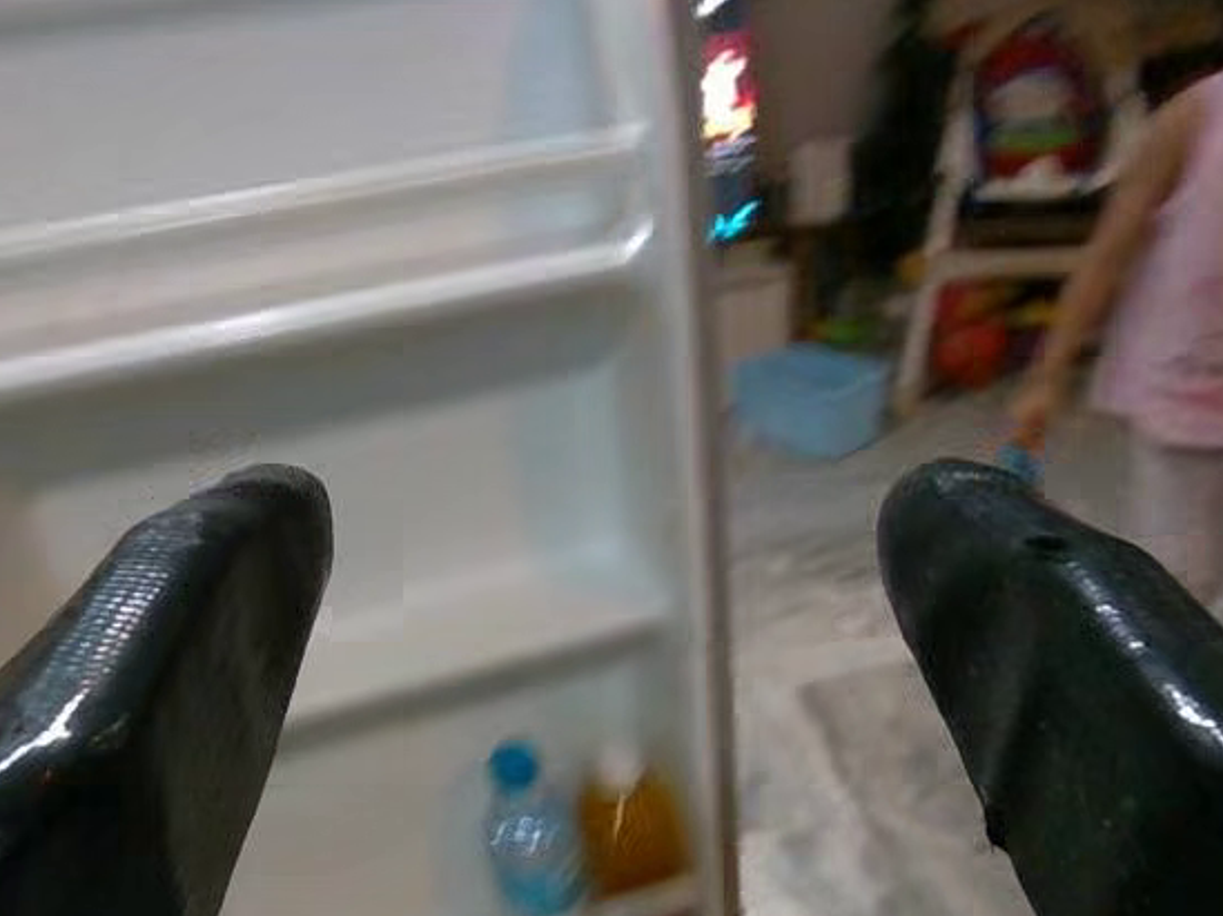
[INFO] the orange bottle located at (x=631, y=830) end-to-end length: 9.7 centimetres
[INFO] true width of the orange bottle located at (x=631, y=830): 6.3 centimetres
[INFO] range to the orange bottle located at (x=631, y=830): 57.5 centimetres
